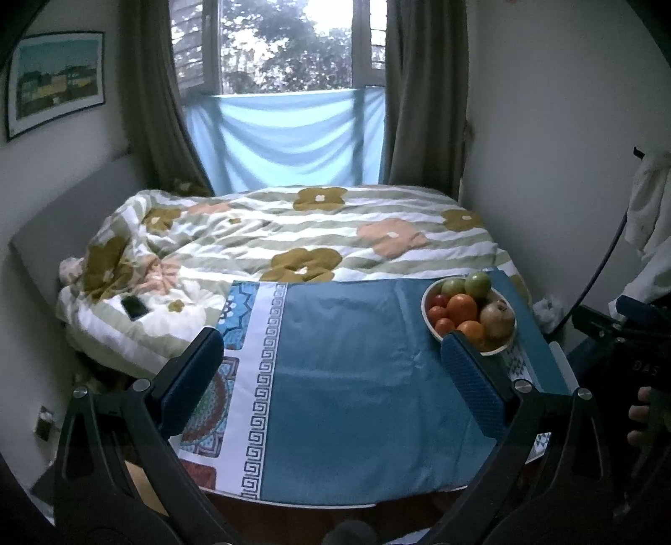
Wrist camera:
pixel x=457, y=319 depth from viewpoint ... 1.4 ft
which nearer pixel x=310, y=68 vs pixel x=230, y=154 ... pixel x=310, y=68
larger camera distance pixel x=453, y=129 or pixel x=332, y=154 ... pixel x=332, y=154
